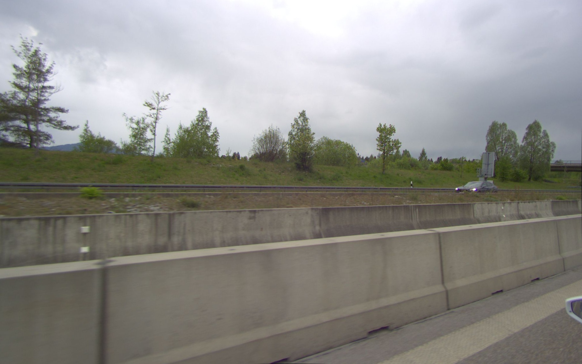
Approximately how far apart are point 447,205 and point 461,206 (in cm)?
95

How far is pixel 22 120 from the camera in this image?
23.8 m

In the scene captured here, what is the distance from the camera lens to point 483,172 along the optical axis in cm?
4183

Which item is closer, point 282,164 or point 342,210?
point 342,210

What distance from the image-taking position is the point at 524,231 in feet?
15.8

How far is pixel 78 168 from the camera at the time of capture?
2126cm

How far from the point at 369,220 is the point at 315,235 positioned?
1.86 metres

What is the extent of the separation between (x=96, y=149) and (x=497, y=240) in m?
30.3

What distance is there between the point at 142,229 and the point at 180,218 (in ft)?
2.17

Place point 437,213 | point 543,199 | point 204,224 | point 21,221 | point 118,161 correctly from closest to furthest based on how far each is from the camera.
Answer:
point 21,221, point 204,224, point 437,213, point 543,199, point 118,161

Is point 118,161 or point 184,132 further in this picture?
point 184,132

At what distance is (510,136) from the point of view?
73.6m

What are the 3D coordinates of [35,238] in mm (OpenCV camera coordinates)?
(-3935, 794, 4547)

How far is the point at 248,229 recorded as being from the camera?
20.9ft

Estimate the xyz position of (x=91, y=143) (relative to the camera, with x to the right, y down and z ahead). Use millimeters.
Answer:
(-17961, -3488, 26575)

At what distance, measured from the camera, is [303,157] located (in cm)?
3366

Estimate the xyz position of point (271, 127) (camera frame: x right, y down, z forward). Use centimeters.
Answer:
(-273, -678, 3692)

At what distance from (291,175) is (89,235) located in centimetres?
2704

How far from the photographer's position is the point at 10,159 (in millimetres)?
19975

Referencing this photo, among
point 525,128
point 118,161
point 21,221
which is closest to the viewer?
point 21,221

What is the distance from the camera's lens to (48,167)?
20306 mm

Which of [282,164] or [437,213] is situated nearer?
[437,213]

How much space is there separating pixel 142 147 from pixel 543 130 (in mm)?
88699
